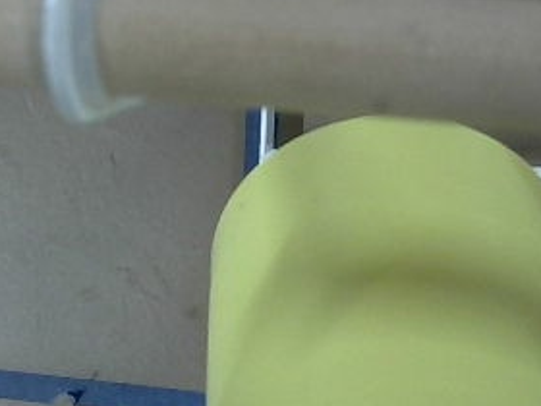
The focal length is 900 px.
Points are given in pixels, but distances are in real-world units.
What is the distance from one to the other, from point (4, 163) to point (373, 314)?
188 millimetres

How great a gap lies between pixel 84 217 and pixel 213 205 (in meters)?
0.042

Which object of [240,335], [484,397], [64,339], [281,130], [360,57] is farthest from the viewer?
[64,339]

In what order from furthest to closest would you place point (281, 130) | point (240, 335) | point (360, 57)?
1. point (281, 130)
2. point (240, 335)
3. point (360, 57)

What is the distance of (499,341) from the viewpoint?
0.122m

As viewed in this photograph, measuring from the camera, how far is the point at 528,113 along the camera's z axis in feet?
0.300

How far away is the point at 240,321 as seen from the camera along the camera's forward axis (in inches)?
6.20

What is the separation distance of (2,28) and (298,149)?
0.095 m

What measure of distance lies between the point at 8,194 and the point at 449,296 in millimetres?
195

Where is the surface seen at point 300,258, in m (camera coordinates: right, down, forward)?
(0.005, 0.009, 0.154)

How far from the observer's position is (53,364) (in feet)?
0.980

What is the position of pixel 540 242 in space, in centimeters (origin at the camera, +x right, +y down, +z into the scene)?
(4.5, 0.7, 14.7)

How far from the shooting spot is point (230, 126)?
10.82 inches

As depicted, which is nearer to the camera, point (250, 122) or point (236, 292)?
point (236, 292)

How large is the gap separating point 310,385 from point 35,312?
187 mm

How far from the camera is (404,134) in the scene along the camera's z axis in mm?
176

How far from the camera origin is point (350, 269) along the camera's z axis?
142mm

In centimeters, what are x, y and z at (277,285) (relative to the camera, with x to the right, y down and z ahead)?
(0.1, 1.4, 15.4)

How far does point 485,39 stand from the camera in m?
0.089

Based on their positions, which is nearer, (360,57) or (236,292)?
(360,57)

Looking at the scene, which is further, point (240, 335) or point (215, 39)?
point (240, 335)

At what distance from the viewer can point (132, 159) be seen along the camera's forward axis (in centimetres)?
28.2
